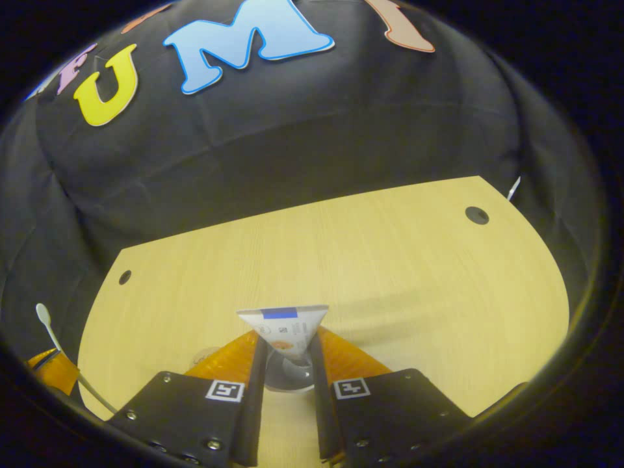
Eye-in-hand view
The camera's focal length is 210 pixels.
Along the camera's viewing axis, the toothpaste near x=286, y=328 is 11.3 cm out.
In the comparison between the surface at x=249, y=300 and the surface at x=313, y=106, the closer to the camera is the surface at x=249, y=300.
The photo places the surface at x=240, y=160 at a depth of 43.2 cm.
